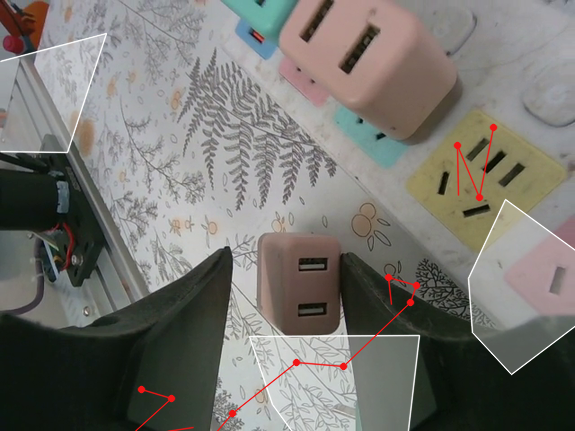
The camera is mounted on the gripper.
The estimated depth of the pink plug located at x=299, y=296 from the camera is 13.9 centimeters.
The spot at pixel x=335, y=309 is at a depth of 14.3 centimeters.
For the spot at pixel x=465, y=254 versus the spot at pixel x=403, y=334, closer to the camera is the spot at pixel x=403, y=334.
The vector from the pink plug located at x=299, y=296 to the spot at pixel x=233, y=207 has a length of 10.1 centimeters.
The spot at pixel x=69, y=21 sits 41.9 centimeters from the camera.
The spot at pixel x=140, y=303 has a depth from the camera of 8.9 centimeters.
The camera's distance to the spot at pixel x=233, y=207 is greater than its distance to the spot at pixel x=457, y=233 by 11.2 centimeters.
